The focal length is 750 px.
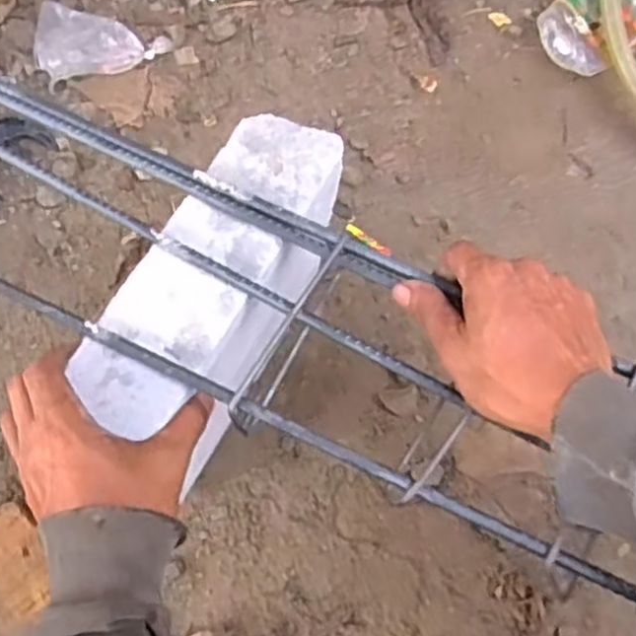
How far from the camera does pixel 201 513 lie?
646mm

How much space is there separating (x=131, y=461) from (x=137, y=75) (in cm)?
49.3

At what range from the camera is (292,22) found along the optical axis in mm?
817

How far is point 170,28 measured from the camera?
80.3 centimetres

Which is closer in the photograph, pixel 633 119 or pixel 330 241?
pixel 330 241

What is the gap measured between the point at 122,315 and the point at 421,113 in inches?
17.13

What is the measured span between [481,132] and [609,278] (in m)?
0.196

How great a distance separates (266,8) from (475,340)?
55.7 cm

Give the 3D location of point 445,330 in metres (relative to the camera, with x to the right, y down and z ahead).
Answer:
(0.074, 0.007, 0.440)

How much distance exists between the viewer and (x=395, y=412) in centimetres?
66.9

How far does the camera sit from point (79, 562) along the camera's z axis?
0.406 metres

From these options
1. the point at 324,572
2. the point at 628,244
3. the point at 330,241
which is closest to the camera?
the point at 330,241

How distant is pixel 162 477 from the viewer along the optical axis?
0.435m

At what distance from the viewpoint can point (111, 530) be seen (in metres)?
0.410

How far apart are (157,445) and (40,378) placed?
0.260ft

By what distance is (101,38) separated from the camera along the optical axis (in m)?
0.775

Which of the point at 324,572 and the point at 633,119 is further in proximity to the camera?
the point at 633,119

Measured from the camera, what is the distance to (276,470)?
25.93 inches

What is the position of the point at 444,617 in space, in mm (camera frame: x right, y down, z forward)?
(102, 240, 621)

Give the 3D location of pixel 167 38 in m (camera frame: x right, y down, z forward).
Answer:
(-0.162, -0.301, 0.795)

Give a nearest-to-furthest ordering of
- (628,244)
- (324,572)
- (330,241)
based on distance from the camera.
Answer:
1. (330,241)
2. (324,572)
3. (628,244)

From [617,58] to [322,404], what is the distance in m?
0.454
